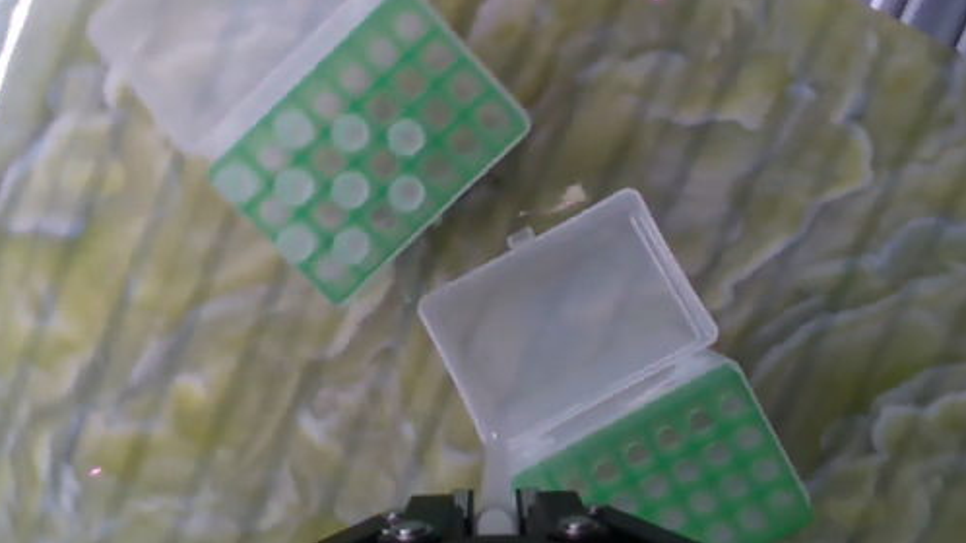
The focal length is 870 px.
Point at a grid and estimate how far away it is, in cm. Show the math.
Position in the image: (398, 123)
Edge pixels: (273, 243), (469, 52)
Apparent size = sqrt((469 - 273)**2 + (243 - 52)**2) = 274 px
Physical size ~ 12.0 cm
Distance from the camera = focal length * physical size / apparent size = 870 * 12.0 / 274 = 38.1 cm
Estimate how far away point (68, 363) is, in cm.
52.8
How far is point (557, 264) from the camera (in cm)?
52.8
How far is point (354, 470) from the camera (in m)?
0.544
